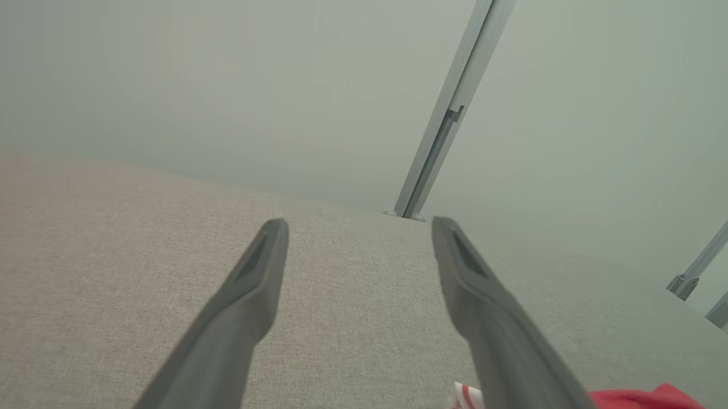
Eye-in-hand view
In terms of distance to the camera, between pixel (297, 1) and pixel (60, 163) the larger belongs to pixel (297, 1).
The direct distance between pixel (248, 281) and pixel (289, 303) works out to 199 millimetres.
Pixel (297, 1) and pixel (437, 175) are 435 millimetres apart.
